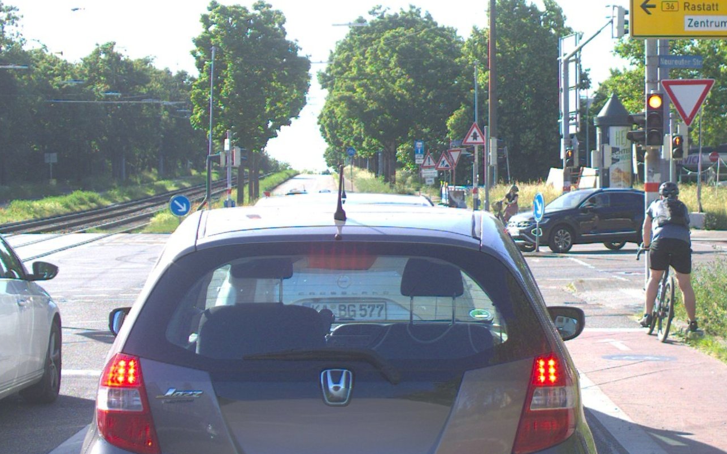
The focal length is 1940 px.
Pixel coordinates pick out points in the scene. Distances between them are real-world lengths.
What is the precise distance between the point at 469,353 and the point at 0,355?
5749 millimetres

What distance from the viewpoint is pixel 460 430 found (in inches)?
228

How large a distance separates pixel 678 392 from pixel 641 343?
481cm

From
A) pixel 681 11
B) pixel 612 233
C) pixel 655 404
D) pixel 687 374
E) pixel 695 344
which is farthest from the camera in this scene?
pixel 612 233

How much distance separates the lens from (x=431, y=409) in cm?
575

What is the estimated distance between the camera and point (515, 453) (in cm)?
577

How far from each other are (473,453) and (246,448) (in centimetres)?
68

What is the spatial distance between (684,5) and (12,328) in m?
19.2

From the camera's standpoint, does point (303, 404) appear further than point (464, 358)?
No

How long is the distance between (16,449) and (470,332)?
5.62 m

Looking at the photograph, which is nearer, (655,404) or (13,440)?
(13,440)

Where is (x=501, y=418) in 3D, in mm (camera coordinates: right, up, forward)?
(411, -568, 5765)

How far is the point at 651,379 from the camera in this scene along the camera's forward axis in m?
16.5

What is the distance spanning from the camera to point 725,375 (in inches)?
673

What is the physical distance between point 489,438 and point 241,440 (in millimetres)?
744

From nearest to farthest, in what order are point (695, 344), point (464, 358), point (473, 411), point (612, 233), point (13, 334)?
point (473, 411) < point (464, 358) < point (13, 334) < point (695, 344) < point (612, 233)

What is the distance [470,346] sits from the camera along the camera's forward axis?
721 cm

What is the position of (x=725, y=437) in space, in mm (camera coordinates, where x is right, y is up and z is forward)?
(2397, -1388, 12765)

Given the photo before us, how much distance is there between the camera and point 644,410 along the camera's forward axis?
14298 millimetres

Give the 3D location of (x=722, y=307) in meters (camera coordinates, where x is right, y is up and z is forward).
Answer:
(4.12, -0.92, 22.10)

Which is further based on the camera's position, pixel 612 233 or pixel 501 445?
pixel 612 233

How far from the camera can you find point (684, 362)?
18291 mm

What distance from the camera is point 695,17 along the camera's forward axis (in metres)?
29.8
